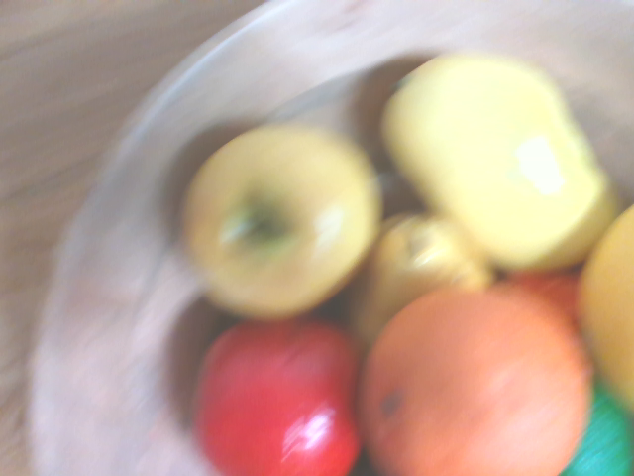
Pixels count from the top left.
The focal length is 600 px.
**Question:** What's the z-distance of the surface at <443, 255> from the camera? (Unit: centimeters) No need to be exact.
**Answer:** 26 cm

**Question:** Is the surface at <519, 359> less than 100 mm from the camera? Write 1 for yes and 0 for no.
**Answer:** 0

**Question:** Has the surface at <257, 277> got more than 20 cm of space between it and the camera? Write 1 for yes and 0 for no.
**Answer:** 1

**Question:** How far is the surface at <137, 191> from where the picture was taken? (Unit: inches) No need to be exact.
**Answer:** 11 in

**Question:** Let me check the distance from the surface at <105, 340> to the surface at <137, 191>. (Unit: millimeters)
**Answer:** 69 mm

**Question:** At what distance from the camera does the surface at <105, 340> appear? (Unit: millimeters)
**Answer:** 273 mm

